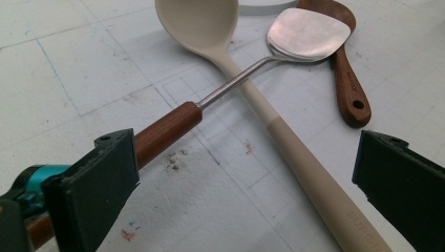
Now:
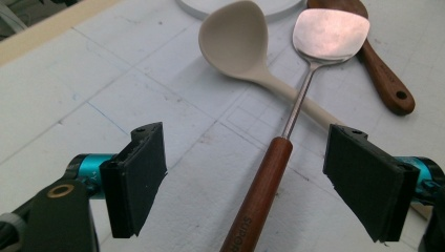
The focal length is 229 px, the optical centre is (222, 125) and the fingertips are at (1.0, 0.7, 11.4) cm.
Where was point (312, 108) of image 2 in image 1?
[251, 93]
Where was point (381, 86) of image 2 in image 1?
[340, 92]
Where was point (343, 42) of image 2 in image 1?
[317, 44]
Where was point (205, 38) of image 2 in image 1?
[165, 5]
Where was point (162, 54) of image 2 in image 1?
[133, 18]
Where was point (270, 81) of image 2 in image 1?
[224, 61]
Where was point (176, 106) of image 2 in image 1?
[120, 63]
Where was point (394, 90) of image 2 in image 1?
[352, 98]
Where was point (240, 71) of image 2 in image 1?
[197, 46]
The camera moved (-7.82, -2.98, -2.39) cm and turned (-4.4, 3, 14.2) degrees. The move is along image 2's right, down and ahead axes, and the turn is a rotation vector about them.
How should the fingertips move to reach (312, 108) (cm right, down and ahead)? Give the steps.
In image 1: (251, 93)
Lens distortion: small
Without the rotation = (251, 93) rotated by (4.4, -3, -14.2) degrees = (228, 70)
Shift in x = 228 - 312 = -84 px
Pixels from centre = 228 - 222 = 6 px
Depth = (focal length * move right - pixels from centre * move ahead) / shift = (229 * (-7.82) - 6 * (-2.39)) / (-84) = (-1790.78 - (-14.34)) / (-84) = -1776.44 / (-84) = 21.1 cm
Right of the camera = (x - centre x) * depth / focal length = (312 - 222) * 21.1 / 229 = 8.3 cm
Down from the camera = (y - centre y) * depth / focal length = (108 - 125) * 21.1 / 229 = -1.6 cm
From the fingertips = (right, down, depth) - fingertips = (8.3, -1.6, 21.1) - (1.0, 0.7, 11.4) = (7.3, -2.3, 9.7) cm
Is that point where the fingertips would close? no
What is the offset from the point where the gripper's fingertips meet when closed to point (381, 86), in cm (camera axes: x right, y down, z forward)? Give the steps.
In image 1: (340, 92)
Lens distortion: small
Without the rotation = (340, 92) rotated by (4.4, -3, -14.2) degrees = (314, 48)
Shift in x = 314 - 381 = -67 px
Pixels from centre = 314 - 222 = 92 px
Depth = (focal length * move right - pixels from centre * move ahead) / shift = (229 * (-7.82) - 92 * (-2.39)) / (-67) = (-1790.78 - (-219.88)) / (-67) = -1570.9 / (-67) = 23.4 cm
Right of the camera: about 16.5 cm
Down from the camera: about -4.1 cm
From the fingertips = (right, down, depth) - fingertips = (16.5, -4.1, 23.4) - (1.0, 0.7, 11.4) = (15.5, -4.8, 12.0) cm
Is that point where the fingertips would close? no
